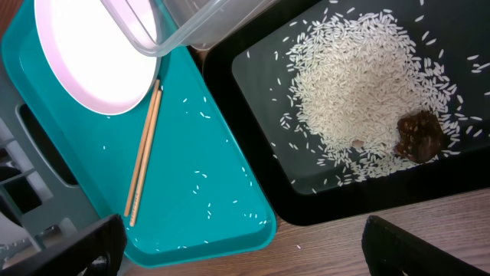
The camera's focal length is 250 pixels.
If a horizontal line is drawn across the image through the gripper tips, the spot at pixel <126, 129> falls above it.
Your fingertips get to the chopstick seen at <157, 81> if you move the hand 101 millimetres to the left, 10 millimetres up and 217 millimetres forward.
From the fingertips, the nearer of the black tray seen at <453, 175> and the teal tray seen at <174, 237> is the black tray.
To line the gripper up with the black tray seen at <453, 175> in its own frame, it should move 176 millimetres to the right and 44 millimetres down.
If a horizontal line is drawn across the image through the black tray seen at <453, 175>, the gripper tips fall below it.
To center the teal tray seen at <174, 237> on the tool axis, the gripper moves 106 millimetres to the left and 223 millimetres down.
